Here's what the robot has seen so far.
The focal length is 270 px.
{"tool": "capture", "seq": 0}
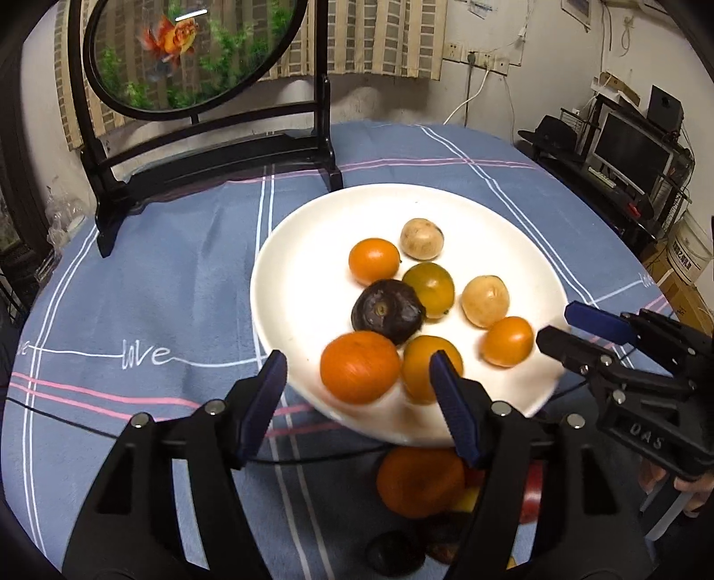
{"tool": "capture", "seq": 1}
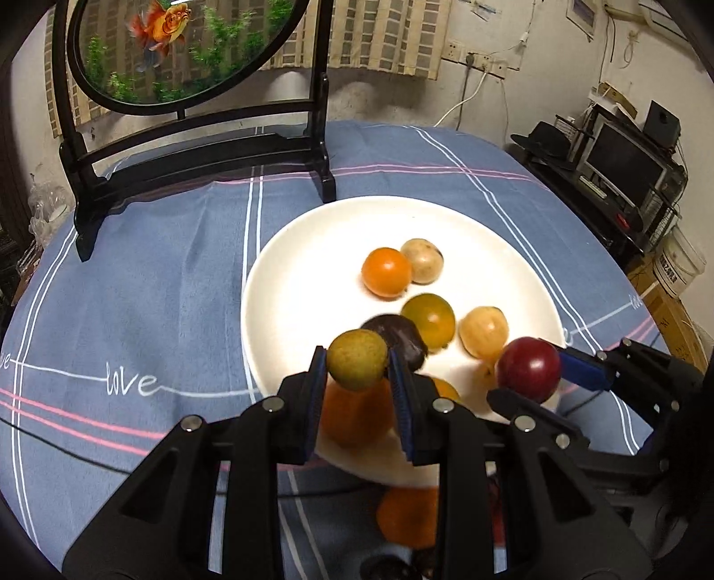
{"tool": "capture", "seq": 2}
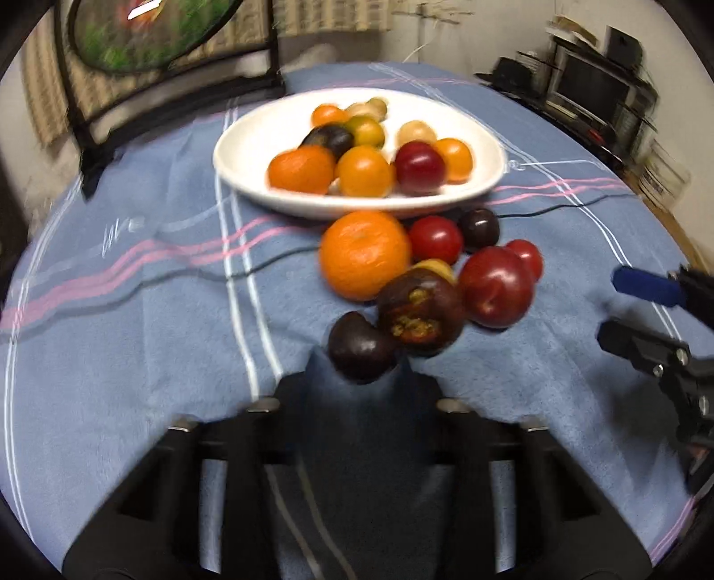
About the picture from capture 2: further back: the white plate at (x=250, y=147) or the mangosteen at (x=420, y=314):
the white plate
